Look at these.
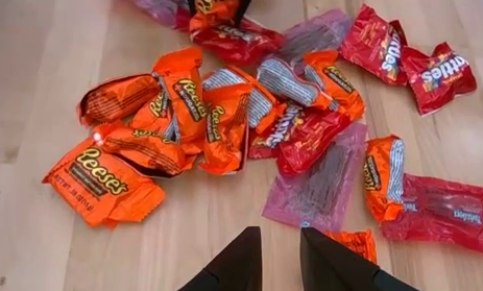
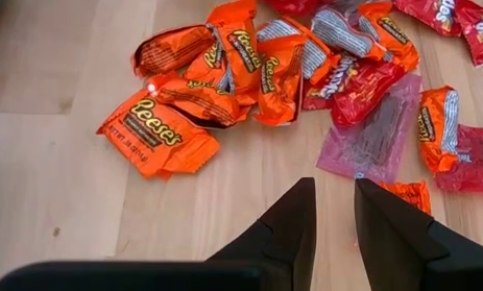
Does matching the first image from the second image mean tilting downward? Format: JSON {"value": "no"}
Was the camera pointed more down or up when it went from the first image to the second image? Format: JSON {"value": "down"}
